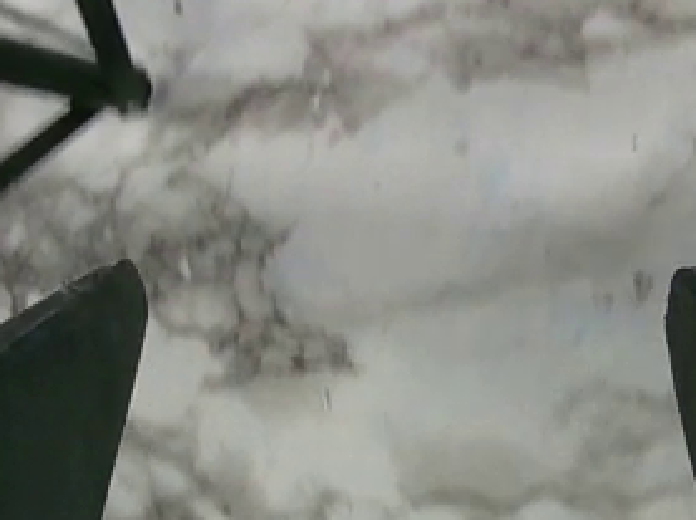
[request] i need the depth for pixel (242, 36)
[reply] 15.0in.
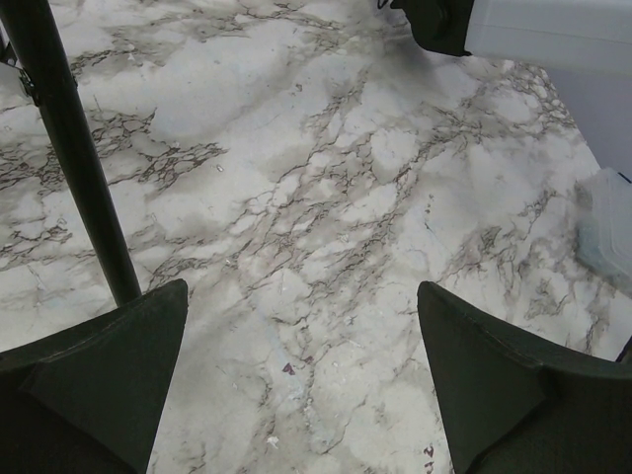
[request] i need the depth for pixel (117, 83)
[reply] 10.8in.
